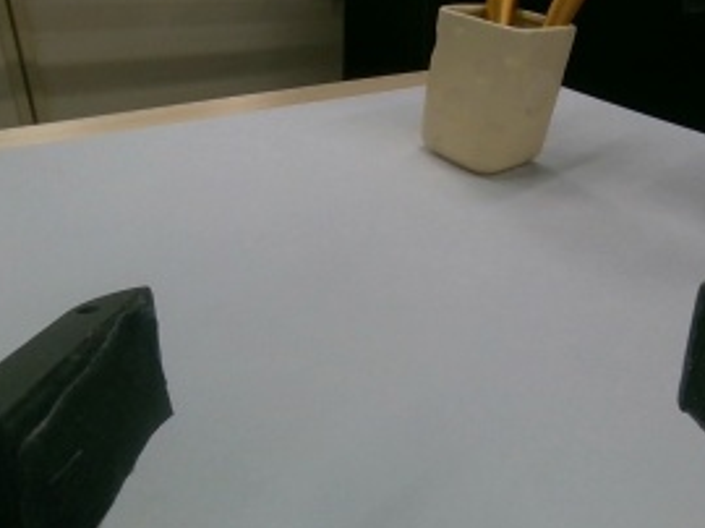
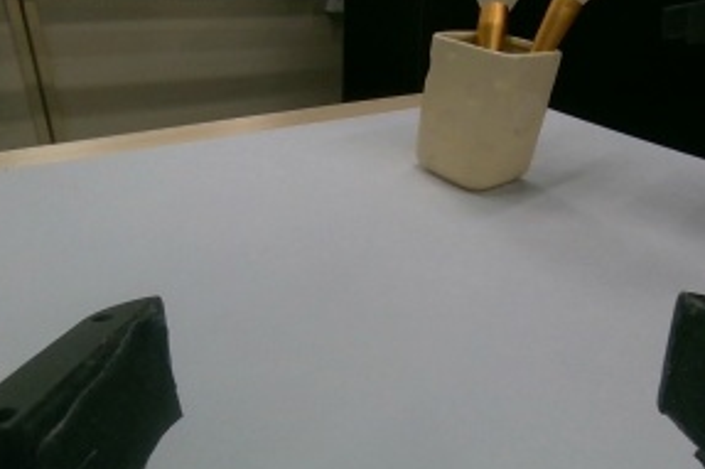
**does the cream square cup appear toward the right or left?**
Right.

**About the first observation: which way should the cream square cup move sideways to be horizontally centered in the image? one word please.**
Left.

